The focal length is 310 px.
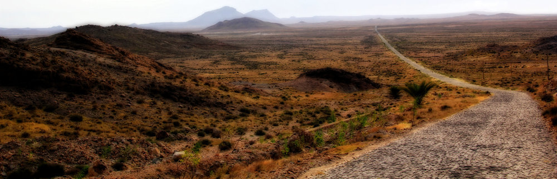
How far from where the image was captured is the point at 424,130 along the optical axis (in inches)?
581

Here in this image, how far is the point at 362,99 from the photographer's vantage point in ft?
98.1

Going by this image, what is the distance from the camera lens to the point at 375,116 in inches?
820

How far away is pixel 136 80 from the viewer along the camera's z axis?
23906 mm

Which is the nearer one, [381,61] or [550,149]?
[550,149]

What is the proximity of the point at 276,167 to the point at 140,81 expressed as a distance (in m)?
16.7

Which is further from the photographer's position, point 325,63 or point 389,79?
point 325,63

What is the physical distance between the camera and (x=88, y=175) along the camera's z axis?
35.9 ft

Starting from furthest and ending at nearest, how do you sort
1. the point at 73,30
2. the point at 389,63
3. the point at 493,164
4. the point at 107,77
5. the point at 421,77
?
the point at 389,63 > the point at 421,77 > the point at 73,30 > the point at 107,77 > the point at 493,164

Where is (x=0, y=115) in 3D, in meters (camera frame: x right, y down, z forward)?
(-12.84, 1.20, 14.28)

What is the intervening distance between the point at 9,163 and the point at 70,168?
6.01 feet

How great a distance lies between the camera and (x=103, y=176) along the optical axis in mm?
10797

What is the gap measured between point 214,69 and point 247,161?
47.8 m

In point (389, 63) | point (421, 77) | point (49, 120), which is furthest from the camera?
point (389, 63)

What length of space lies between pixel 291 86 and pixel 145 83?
1705 cm

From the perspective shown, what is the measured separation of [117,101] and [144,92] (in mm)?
2752

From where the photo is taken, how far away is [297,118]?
2305cm

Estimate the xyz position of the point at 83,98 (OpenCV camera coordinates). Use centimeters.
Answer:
(-1183, 52, 1870)

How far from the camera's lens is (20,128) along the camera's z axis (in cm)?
1338

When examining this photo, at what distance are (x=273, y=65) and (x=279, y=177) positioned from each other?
175ft

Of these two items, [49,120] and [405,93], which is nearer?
[49,120]

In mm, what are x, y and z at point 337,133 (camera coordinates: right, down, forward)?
(3283, 2443, 17250)

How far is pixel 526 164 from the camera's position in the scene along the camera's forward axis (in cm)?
982
